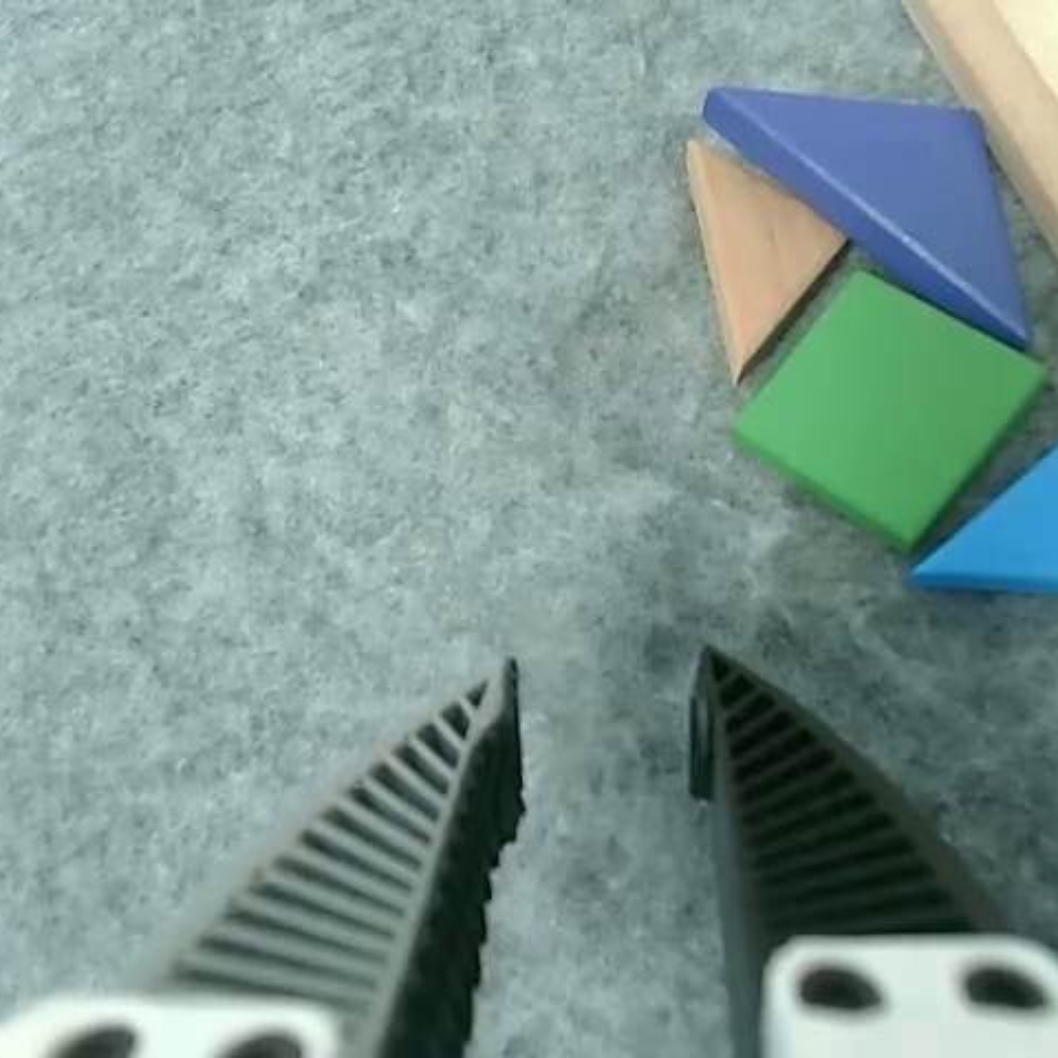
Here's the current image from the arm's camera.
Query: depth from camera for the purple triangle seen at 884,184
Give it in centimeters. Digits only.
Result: 15.7
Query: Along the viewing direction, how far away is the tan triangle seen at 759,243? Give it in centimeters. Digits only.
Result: 16.5
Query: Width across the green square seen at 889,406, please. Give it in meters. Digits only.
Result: 0.033
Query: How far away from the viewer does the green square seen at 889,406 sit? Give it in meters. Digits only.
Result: 0.149
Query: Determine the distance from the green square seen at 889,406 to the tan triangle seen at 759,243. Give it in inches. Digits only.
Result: 1.4
